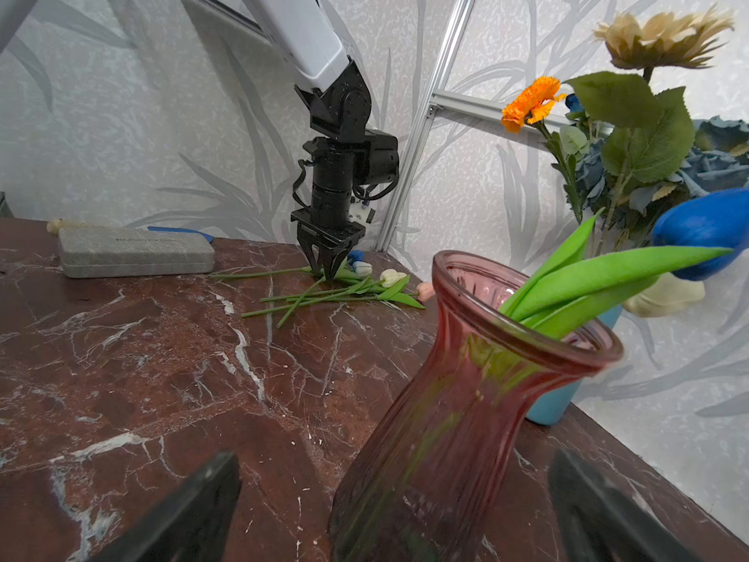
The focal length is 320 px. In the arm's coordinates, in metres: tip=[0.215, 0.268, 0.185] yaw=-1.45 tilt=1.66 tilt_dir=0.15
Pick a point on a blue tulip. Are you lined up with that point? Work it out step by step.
Blue tulip: at (718, 219)
Where the gripper would land if lowered vertically: below the image
Error right in the image ≈ 0.121 m
Error up in the image ≈ 0.070 m
Image right, in the arm's axes = (cos(yaw), sin(yaw)) = (cos(-1.45), sin(-1.45)) = (0.121, -0.993)
Image up, in the arm's axes = (-sin(yaw), cos(yaw)) = (0.993, 0.121)
Move = error right × image right + error up × image up = 0.121 × (0.121, -0.993) + 0.070 × (0.993, 0.121) = (0.084, -0.112) m
Goal = tip + move = (0.215, 0.268) + (0.084, -0.112) = (0.299, 0.156) m
Length of the move = √(0.084² + (-0.112)²) = 0.140 m
Lined up (within 0.02 m)? 0.140 ≥ 0.02, so no
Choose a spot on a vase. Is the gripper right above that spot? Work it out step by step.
Vase: at (419, 486)
Where the gripper would land if lowered vertically: below the image
Error right in the image ≈ 0.044 m
Error up in the image ≈ 0.056 m
Image right, in the arm's axes = (cos(yaw), sin(yaw)) = (cos(-1.45), sin(-1.45)) = (0.121, -0.993)
Image up, in the arm's axes = (-sin(yaw), cos(yaw)) = (0.993, 0.121)
Move = error right × image right + error up × image up = 0.044 × (0.121, -0.993) + 0.056 × (0.993, 0.121) = (0.061, -0.037) m
Goal = tip + move = (0.215, 0.268) + (0.061, -0.037) = (0.276, 0.231) m
Length of the move = √(0.061² + (-0.037)²) = 0.071 m
Lined up (within 0.02 m)? 0.071 ≥ 0.02, so no
